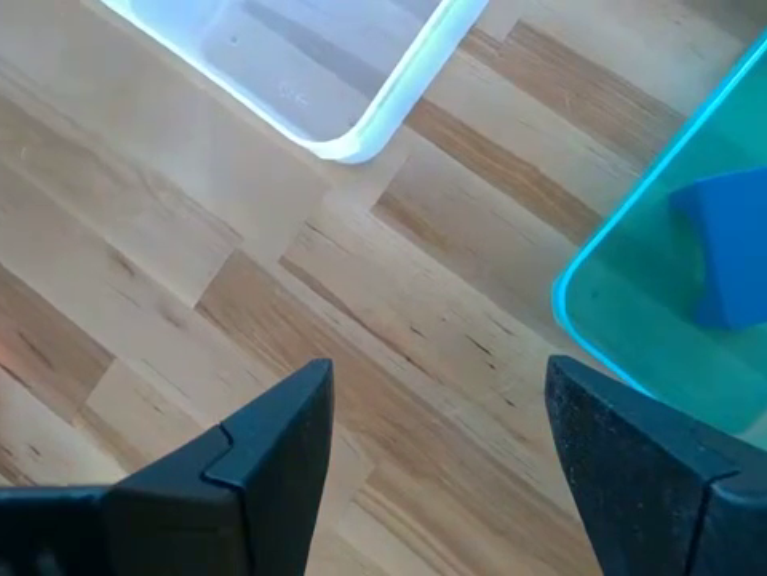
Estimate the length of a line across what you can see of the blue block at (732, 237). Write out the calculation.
True size ≈ 6.0 cm
Edge pixels: (721, 177), (750, 325)
Size in the image = √((750 − 721)² + (325 − 177)²) = 151 px
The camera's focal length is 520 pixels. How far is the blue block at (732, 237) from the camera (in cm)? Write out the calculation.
Depth = focal length × true size ÷ size in the image = 520 × 6.0 ÷ 151 = 20.7 cm
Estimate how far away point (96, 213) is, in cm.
26.6
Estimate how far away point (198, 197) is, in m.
0.261
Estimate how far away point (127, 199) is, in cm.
26.4
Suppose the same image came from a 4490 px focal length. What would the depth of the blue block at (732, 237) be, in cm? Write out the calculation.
Depth = focal length × true size ÷ size in the image = 4490 × 6.0 ÷ 151 = 178.4 cm
